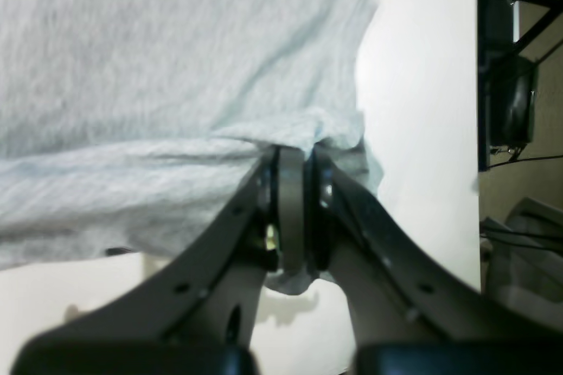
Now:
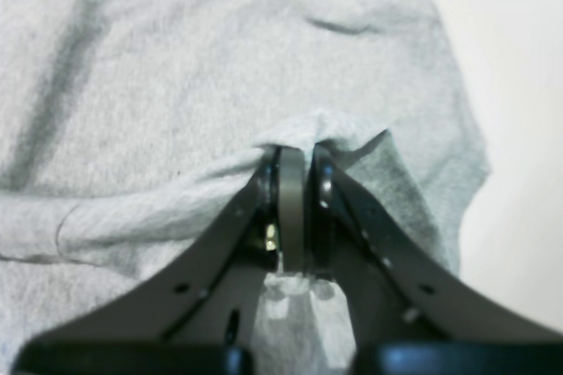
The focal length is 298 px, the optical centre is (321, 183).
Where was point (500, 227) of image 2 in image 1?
[388, 62]
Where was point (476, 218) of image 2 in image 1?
[367, 54]
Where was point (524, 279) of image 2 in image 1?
[406, 106]
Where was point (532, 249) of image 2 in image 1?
[414, 81]
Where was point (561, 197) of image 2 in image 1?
[439, 35]
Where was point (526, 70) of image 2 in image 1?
out of view
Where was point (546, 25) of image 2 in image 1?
out of view
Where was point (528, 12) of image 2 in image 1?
out of view
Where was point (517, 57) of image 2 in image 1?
out of view
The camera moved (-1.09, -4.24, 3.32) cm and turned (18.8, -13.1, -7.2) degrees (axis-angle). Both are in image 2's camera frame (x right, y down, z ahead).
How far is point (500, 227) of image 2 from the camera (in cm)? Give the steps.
Match in image 1: (388, 62)
Lens distortion: small
With the camera's turn undone = (388, 62) rotated by (-18.8, 13.1, 7.2) degrees = (466, 174)
Shift in y = 174 - 227 = -53 px
Pixels from centre = 174 - 183 = -9 px
Depth = (focal length × move down - pixels from centre × move ahead) / shift = (298 × (-4.24) - (-9) × 3.32) / (-53) = (-1263.52 - (-29.88)) / (-53) = -1233.64 / (-53) = 23.3 cm
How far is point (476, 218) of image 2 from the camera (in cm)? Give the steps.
Match in image 1: (367, 54)
Lens distortion: small
With the camera's turn undone = (367, 54) rotated by (-18.8, 13.1, 7.2) degrees = (444, 165)
Shift in y = 165 - 218 = -53 px
Pixels from centre = 165 - 183 = -18 px
Depth = (focal length × move down - pixels from centre × move ahead) / shift = (298 × (-4.24) - (-18) × 3.32) / (-53) = (-1263.52 - (-59.76)) / (-53) = -1203.76 / (-53) = 22.7 cm
